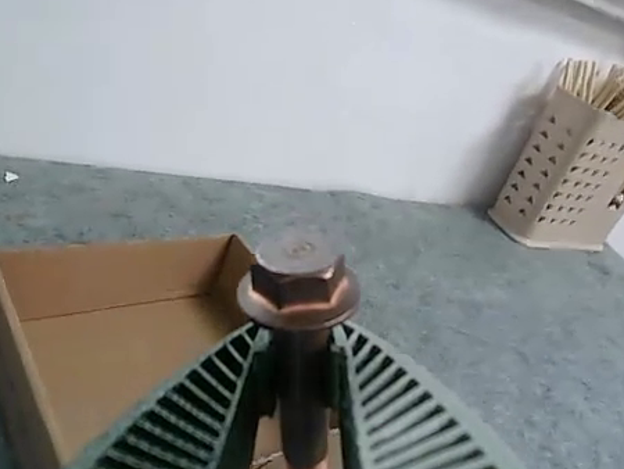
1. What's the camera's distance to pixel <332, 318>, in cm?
Approximately 11.0 cm.
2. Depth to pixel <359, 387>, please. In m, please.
Its depth is about 0.102 m.
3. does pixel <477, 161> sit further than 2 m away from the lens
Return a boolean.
false
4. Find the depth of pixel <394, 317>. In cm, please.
It's roughly 45.6 cm from the lens.
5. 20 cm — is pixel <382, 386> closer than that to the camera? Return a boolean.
true
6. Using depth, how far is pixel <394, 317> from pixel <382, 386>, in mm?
That's roughly 358 mm.
